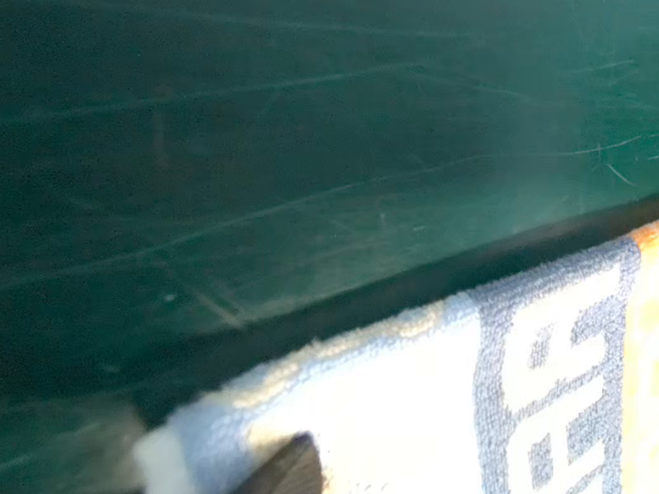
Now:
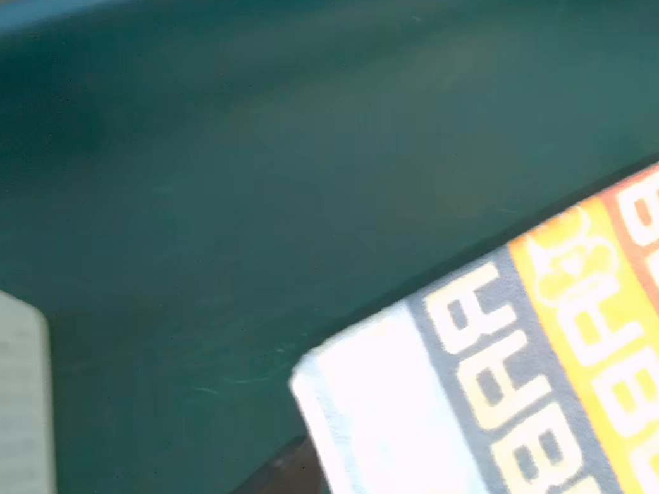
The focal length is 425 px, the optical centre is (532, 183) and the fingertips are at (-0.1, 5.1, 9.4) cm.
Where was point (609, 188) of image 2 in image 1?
out of view
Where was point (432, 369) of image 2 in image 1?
[475, 437]
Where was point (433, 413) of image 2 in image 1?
out of view
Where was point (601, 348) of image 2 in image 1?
out of view
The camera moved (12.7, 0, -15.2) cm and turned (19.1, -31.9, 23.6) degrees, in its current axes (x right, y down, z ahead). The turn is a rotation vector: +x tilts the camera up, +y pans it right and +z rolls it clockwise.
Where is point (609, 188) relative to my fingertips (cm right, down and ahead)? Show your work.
Match in image 1: out of view, so can't triangulate
Depth by eye: about 25.8 cm
Right of the camera = (x - centre x) * depth / focal length = (609 - 532) * 25.8 / 425 = 4.7 cm
Down from the camera = (y - centre y) * depth / focal length = (188 - 183) * 25.8 / 425 = 0.3 cm
Offset = (right, down, depth) - fingertips = (4.7, 0.3, 25.8) - (-0.1, 5.1, 9.4) = (4.8, -4.8, 16.4) cm
Between the fingers? no
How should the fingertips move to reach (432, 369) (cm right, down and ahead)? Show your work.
Match in image 1: (475, 437)
Lens distortion: small
Without the rotation = (475, 437) rotated by (-19.1, 31.9, -23.6) degrees = (972, 718)
Parallax in x = 972 - 432 = 540 px
Pixels from centre = 972 - 532 = 440 px
Depth = (focal length * move right - pixels from centre * move ahead) / parallax = (425 * 12.7 - 440 * (-15.2)) / 540 = (5397.5 - (-6688)) / 540 = 12085.5 / 540 = 22.4 cm
Right of the camera: about -5.3 cm
Down from the camera: about 9.2 cm
Offset = (right, down, depth) - fingertips = (-5.3, 9.2, 22.4) - (-0.1, 5.1, 9.4) = (-5.2, 4.1, 13.0) cm
Between the fingers? no
